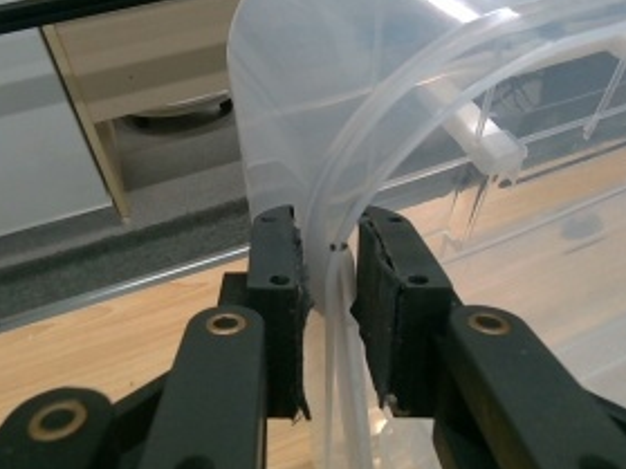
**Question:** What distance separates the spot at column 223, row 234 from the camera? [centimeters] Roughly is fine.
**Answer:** Approximately 140 cm.

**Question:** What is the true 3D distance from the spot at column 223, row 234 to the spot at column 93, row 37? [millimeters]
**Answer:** Approximately 616 mm.

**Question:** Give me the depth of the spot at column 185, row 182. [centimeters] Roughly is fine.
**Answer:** Approximately 159 cm.

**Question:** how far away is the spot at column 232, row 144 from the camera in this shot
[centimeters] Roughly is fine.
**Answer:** Approximately 175 cm.

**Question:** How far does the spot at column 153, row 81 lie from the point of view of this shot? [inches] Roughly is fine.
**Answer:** Approximately 50 in.

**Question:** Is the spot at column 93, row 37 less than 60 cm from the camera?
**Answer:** Nope.

